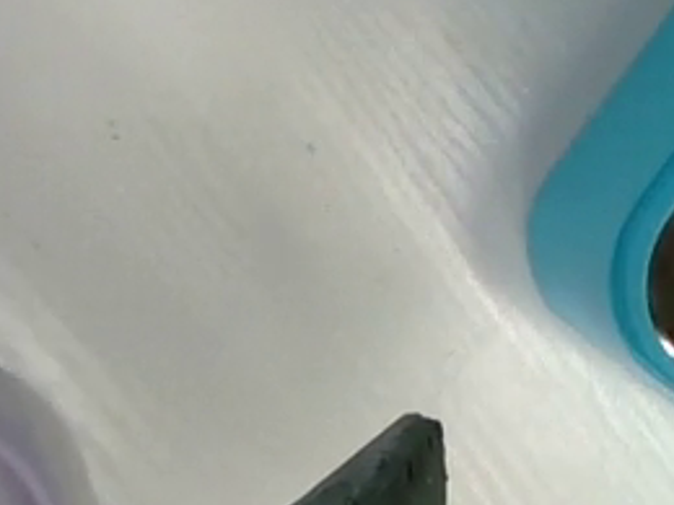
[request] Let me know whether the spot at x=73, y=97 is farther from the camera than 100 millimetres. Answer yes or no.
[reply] yes
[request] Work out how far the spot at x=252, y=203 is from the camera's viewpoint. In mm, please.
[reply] approx. 223 millimetres
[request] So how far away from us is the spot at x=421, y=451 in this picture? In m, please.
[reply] approx. 0.126 metres
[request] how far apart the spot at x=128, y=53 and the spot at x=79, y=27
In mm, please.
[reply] approx. 9 millimetres
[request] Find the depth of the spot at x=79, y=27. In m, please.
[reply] approx. 0.216 metres
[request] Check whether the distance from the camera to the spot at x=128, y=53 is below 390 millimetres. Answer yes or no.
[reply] yes
